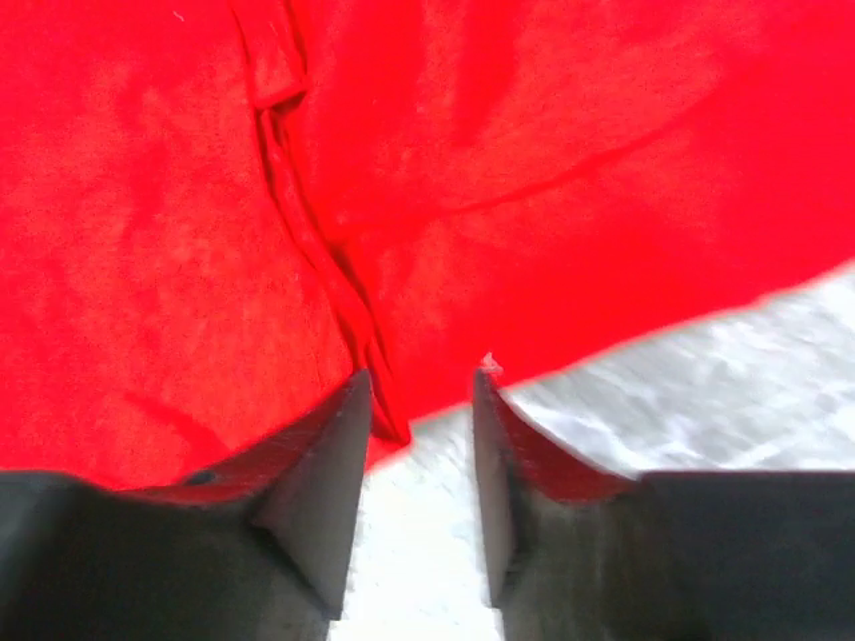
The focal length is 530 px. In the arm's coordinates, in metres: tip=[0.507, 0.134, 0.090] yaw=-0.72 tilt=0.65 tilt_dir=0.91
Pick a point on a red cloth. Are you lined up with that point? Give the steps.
Red cloth: at (265, 196)
Spot straight below the gripper: (433, 330)
Error right in the image ≈ -0.064 m
Error up in the image ≈ 0.052 m
Image right, in the arm's axes = (cos(yaw), sin(yaw)) = (cos(-0.72), sin(-0.72)) = (0.752, -0.659)
Image up, in the arm's axes = (-sin(yaw), cos(yaw)) = (0.659, 0.752)
Move = error right × image right + error up × image up = -0.064 × (0.752, -0.659) + 0.052 × (0.659, 0.752) = (-0.014, 0.081) m
New position = tip + move = (0.507, 0.134) + (-0.014, 0.081) = (0.493, 0.215) m
Length of the move = √((-0.014)² + 0.081²) = 0.082 m
Lined up (within 0.02 m)? 0.082 ≥ 0.02, so no
